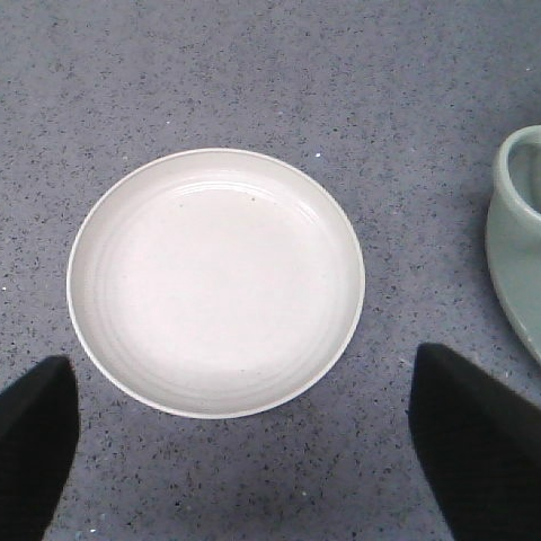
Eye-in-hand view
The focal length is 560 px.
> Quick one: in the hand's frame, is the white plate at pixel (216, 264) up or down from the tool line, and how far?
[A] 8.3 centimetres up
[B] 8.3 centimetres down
[B] 8.3 centimetres down
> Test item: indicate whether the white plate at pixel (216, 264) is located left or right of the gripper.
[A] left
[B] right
[A] left
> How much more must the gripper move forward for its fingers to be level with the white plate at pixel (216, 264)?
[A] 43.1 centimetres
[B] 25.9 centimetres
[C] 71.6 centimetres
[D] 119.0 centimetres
[B] 25.9 centimetres
